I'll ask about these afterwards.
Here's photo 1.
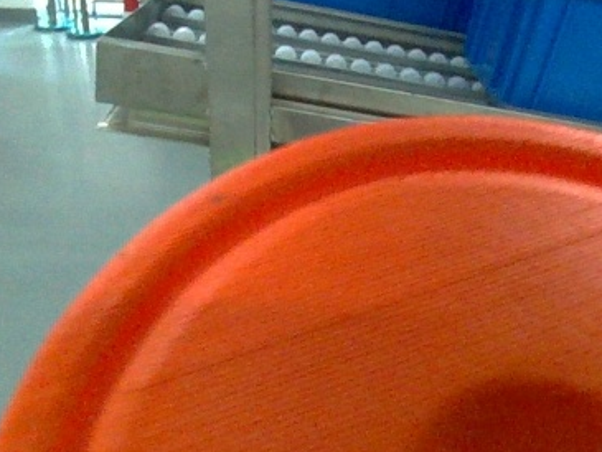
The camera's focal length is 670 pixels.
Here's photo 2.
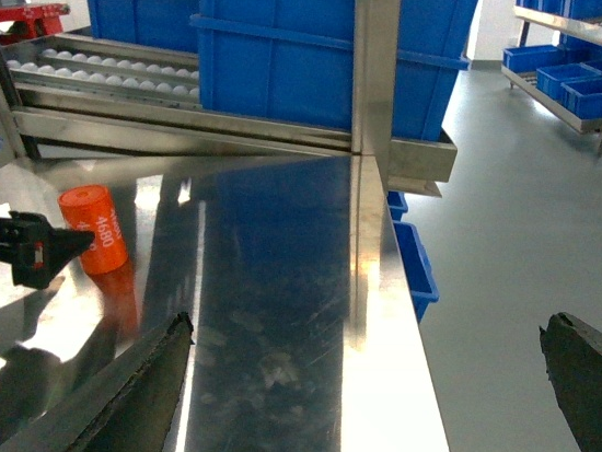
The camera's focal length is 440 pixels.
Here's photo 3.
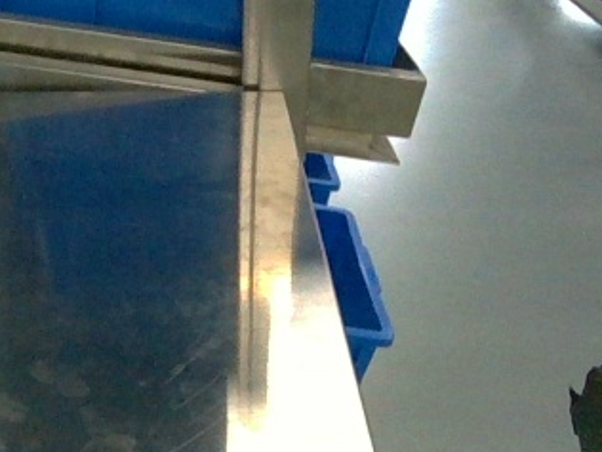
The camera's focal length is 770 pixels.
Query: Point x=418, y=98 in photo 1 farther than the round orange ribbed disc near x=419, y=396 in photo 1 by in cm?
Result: about 66.7 centimeters
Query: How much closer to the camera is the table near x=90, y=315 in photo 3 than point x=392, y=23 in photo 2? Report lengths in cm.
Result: 20.2 centimeters
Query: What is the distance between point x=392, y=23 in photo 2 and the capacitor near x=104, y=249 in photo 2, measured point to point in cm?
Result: about 50.1 centimeters
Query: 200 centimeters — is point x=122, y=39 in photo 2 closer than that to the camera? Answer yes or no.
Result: yes
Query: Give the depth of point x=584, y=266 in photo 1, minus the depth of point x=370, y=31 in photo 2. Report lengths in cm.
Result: -56.1 centimeters
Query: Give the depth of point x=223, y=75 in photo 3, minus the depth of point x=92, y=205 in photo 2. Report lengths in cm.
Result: 34.8 centimeters
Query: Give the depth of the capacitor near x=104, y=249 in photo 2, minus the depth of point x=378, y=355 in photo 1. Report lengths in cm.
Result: 38.1 centimeters
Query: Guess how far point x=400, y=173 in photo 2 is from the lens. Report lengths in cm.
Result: about 82.4 centimeters
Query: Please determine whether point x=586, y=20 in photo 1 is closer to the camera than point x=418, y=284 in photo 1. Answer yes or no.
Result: no
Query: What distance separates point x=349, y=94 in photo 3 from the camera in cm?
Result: about 83.0 centimeters
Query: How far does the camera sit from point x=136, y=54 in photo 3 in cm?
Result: about 76.9 centimeters
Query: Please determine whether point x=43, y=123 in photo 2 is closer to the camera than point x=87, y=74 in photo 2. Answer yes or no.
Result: yes
